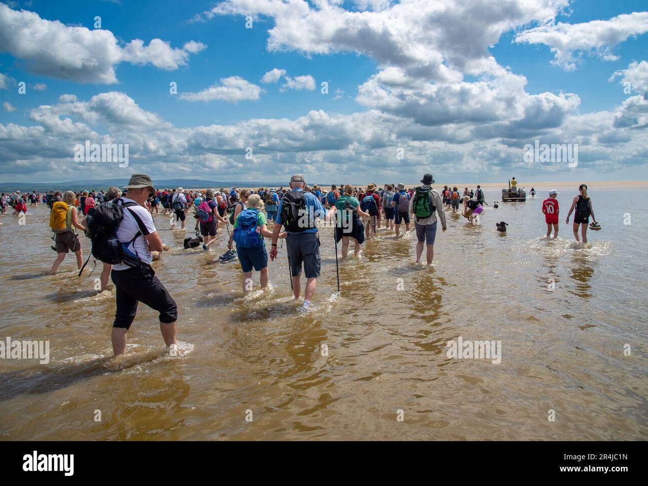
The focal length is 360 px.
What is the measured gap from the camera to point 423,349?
471 centimetres

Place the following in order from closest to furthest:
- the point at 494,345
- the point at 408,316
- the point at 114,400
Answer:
the point at 114,400, the point at 494,345, the point at 408,316

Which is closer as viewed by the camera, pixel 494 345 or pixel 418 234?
pixel 494 345

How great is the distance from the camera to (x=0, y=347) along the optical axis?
16.7ft

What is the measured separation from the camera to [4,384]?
408 centimetres

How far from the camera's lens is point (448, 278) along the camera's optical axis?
839cm

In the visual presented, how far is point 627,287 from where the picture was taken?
7.23 metres

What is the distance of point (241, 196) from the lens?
28.3 feet

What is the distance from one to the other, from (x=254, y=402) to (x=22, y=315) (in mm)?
5476

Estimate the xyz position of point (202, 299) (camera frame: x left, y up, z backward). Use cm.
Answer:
(247, -115, -735)

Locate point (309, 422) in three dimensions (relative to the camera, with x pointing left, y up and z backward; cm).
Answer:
(13, -161, -324)

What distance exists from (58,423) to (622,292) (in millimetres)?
8960

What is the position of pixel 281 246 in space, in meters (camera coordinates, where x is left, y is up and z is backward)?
(1.58, -0.14, -13.31)

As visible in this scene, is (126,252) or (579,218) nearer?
(126,252)

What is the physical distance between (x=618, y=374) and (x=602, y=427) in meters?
1.18

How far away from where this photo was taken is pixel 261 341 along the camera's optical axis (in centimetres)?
512

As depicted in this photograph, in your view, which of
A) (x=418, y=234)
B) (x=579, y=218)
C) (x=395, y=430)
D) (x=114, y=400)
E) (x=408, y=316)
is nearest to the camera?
(x=395, y=430)

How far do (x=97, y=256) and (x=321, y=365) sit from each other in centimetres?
282

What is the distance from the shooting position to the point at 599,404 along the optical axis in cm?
345

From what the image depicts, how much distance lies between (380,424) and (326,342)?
6.24ft

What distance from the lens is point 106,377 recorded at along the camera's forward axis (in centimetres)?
415

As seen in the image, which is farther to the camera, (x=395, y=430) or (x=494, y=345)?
(x=494, y=345)

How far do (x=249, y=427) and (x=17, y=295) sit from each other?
7387mm
